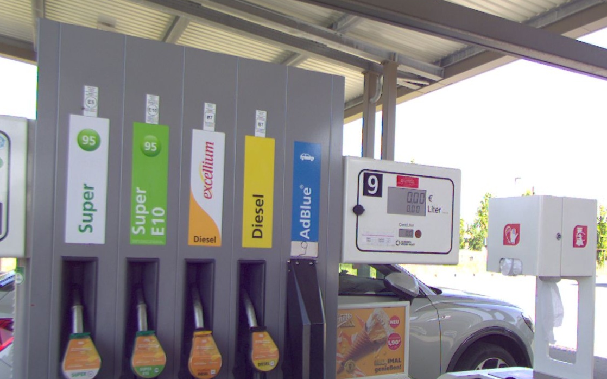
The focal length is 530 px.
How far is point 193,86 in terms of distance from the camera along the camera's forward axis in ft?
4.86

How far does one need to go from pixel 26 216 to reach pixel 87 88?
341 millimetres

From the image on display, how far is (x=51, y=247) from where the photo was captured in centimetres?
131

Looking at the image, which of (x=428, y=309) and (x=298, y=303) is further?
(x=428, y=309)

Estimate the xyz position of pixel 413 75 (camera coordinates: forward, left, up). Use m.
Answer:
(1.87, -0.38, 0.37)

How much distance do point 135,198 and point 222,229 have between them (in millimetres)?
273

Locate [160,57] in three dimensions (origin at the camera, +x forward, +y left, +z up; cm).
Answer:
(144, 37, 33)

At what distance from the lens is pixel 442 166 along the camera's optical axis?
2.00 m

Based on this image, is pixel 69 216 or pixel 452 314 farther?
pixel 452 314

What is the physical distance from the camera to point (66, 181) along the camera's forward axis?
141 cm

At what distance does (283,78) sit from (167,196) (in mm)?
470

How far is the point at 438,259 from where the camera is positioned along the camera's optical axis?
1918 mm

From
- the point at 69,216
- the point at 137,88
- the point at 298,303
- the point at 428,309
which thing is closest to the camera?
the point at 69,216

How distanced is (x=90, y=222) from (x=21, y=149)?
282mm

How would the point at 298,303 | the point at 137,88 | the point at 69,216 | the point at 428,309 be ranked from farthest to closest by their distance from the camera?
the point at 428,309, the point at 298,303, the point at 137,88, the point at 69,216

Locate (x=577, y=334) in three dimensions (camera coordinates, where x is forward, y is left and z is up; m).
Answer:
(8.26, -4.35, -2.21)

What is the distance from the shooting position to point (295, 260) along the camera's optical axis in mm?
1739

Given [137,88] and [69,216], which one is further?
[137,88]

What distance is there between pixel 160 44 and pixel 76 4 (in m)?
0.27

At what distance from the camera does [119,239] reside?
1522 millimetres

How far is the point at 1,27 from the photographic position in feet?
4.56

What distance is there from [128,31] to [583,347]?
7.72 metres

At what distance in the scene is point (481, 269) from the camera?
8.33 ft
